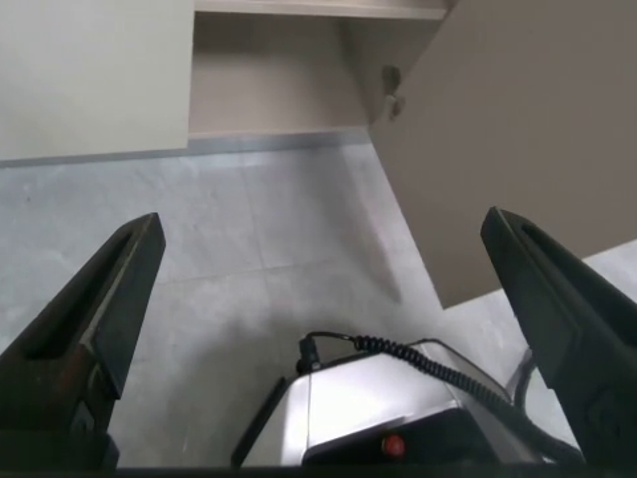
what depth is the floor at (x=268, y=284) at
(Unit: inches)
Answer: Approx. 32.5 inches
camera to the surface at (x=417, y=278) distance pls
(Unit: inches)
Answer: Approx. 36.9 inches
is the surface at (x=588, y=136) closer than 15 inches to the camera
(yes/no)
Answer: No
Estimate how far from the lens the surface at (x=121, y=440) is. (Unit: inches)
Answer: Approx. 25.6 inches
